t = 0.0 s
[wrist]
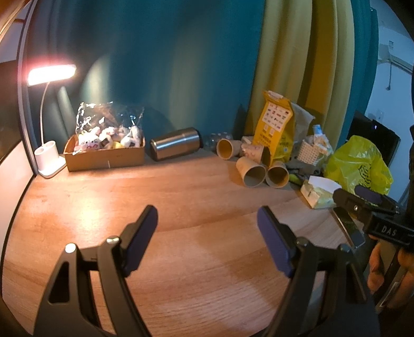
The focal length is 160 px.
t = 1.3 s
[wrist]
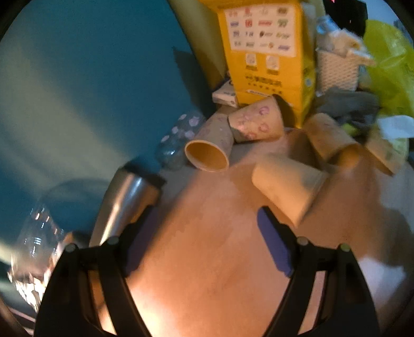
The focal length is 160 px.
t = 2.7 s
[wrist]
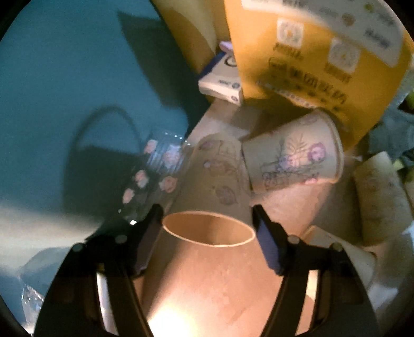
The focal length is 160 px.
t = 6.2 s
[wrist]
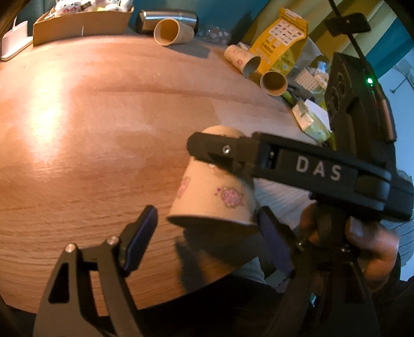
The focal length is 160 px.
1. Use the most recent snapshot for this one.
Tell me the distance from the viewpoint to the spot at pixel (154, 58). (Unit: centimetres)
24.3 centimeters
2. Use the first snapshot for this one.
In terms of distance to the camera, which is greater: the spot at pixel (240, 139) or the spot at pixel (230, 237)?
The spot at pixel (240, 139)
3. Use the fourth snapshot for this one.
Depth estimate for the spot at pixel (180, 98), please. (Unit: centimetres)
21.9 centimeters
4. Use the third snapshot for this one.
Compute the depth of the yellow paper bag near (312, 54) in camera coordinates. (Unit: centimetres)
7.6 centimeters
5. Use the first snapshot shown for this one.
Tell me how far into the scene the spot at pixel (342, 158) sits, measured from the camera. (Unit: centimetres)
41.9 centimeters
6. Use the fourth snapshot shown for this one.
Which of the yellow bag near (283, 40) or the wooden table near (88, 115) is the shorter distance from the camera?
The wooden table
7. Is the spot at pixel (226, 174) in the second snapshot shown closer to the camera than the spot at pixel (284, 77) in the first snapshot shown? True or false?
True
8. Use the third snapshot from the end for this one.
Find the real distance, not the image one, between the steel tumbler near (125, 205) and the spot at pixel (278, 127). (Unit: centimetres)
24.9 centimeters
